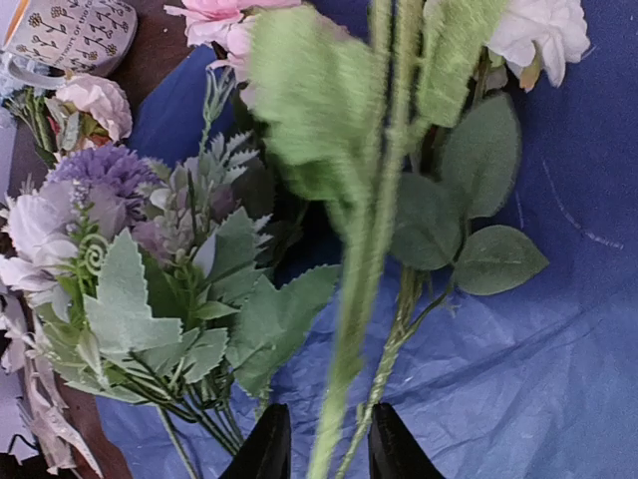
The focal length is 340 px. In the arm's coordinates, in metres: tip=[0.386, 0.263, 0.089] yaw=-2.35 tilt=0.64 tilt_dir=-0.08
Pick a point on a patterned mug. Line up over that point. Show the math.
Patterned mug: at (76, 35)
Going straight down, the gripper lands at: (381, 367)
Gap right in the image ≈ -0.233 m
Gap up in the image ≈ 0.240 m
Image right, in the arm's axes = (cos(yaw), sin(yaw)) = (cos(-2.35), sin(-2.35)) = (-0.703, -0.711)
Image up, in the arm's axes = (-sin(yaw), cos(yaw)) = (0.711, -0.703)
Move = gap right × image right + gap up × image up = -0.233 × (-0.703, -0.711) + 0.240 × (0.711, -0.703) = (0.334, -0.003) m
Target = tip + move = (0.386, 0.263) + (0.334, -0.003) = (0.720, 0.260) m
Distance to move = √(0.334² + (-0.003)²) = 0.334 m
Lined up to begin with (within 0.02 m)? 0.334 ≥ 0.02, so no
